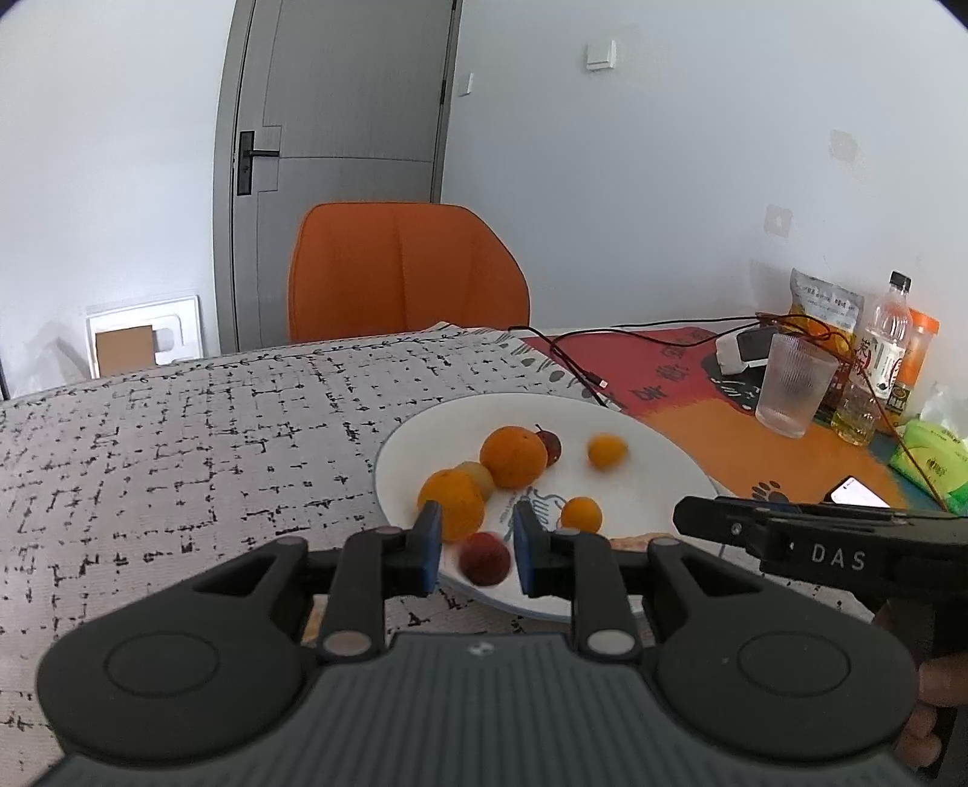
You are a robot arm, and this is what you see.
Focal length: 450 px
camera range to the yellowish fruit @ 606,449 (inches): 12
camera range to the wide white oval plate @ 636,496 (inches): 11
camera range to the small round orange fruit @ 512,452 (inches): 11
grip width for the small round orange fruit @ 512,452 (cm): 4
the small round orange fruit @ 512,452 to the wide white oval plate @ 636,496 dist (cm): 9
